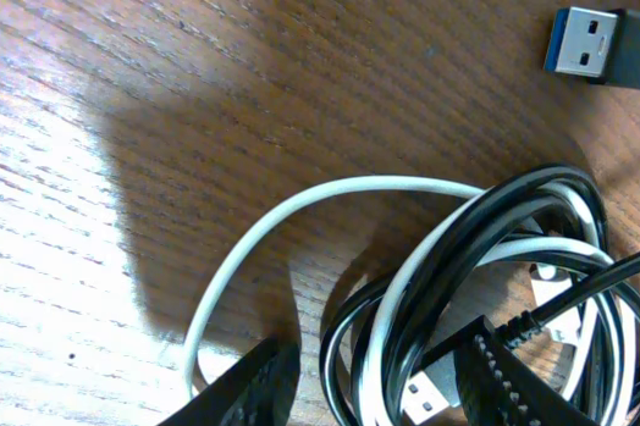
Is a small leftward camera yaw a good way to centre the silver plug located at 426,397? No
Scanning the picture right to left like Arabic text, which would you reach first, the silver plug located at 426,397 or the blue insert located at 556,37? The blue insert
